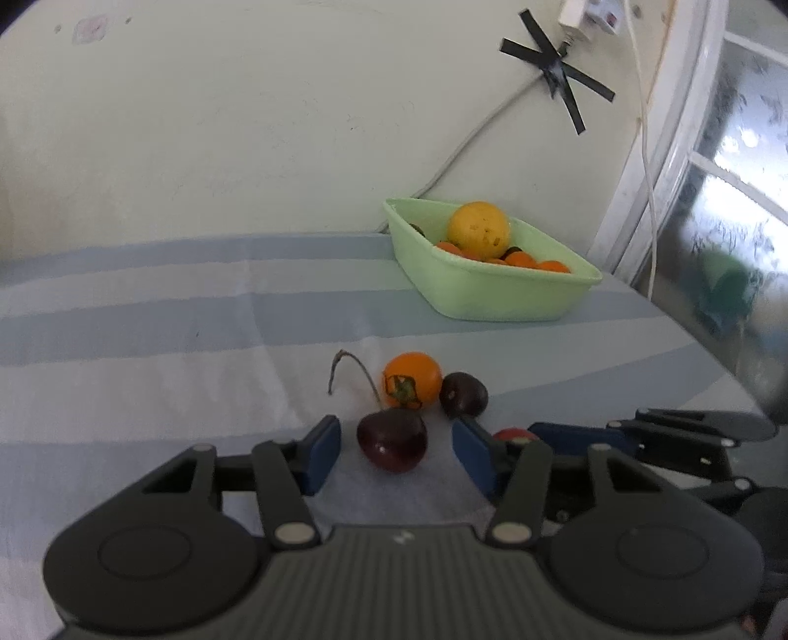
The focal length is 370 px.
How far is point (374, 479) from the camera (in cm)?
15.3
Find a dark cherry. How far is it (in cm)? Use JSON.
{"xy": [392, 436], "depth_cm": 14.5}
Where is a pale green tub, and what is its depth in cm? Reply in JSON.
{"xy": [466, 290], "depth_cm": 25.2}
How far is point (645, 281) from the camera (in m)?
0.572
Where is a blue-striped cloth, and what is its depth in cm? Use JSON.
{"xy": [132, 354], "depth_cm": 17.0}
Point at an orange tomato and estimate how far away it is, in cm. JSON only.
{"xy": [411, 376], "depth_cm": 17.1}
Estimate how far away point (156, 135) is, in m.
0.232
